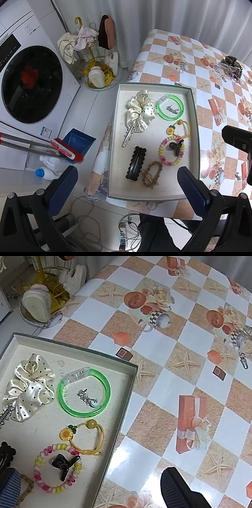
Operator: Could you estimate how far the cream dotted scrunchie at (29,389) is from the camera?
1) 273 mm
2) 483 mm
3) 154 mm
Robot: 1) 273 mm
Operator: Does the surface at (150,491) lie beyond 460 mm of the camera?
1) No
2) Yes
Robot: 1) No
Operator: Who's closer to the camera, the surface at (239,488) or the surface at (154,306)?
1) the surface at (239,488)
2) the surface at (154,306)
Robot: 1) the surface at (239,488)
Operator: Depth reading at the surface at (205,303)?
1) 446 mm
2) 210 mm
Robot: 1) 446 mm
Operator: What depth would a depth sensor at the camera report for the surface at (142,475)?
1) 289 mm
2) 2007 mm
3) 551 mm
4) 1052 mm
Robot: 1) 289 mm
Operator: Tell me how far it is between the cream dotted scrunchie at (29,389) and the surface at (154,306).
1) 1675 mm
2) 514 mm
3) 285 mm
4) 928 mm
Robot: 3) 285 mm
